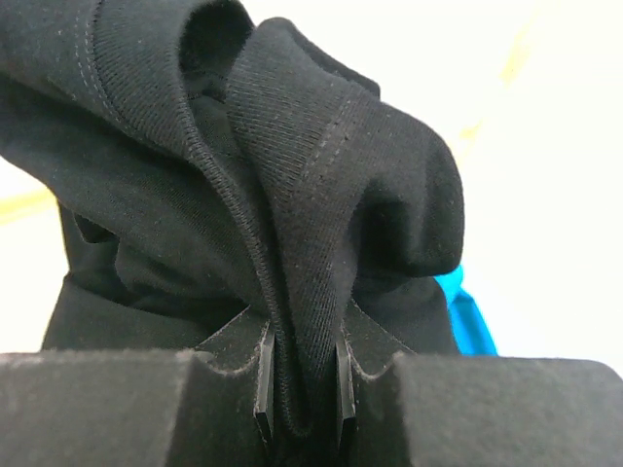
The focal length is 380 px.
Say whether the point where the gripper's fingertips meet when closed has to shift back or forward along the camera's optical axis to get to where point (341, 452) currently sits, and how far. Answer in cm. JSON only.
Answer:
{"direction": "back", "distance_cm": 7.7}

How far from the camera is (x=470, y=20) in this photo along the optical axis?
12.15 inches

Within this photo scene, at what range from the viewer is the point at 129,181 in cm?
8.8

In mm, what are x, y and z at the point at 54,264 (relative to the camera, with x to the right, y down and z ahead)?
(-281, 29, 414)

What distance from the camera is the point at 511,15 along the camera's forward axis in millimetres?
273

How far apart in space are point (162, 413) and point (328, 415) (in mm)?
59

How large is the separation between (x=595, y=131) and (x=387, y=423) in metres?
0.413

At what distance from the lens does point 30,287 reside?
0.395 metres

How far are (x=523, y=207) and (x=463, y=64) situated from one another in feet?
0.640

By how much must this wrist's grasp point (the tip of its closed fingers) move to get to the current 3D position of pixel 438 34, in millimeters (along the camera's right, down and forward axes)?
(113, -199, 185)

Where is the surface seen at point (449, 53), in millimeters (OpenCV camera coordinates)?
(123, -166, 340)

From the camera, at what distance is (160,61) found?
6.9 cm

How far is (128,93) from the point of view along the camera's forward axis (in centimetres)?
7.0

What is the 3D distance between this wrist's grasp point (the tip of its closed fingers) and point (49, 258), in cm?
39.3

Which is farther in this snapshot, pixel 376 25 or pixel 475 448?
pixel 376 25

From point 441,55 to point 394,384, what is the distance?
1.224 feet

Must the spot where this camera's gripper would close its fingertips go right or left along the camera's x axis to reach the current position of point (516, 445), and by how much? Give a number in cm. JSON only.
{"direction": "right", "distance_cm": 1.7}

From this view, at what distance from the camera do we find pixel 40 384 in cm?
3.2

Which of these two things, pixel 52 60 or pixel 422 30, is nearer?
pixel 52 60

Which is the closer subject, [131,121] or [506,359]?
[506,359]

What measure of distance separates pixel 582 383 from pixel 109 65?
8.3 centimetres

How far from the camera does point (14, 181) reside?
422 millimetres

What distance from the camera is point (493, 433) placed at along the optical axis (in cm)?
3.0

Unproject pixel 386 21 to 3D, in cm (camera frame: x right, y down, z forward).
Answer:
(6.8, -19.7, 34.5)

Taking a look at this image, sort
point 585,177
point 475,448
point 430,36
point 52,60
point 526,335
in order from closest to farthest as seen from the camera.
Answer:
point 475,448 < point 52,60 < point 430,36 < point 585,177 < point 526,335

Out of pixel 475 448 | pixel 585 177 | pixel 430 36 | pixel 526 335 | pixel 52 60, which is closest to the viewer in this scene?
pixel 475 448

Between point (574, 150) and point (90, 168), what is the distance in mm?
422
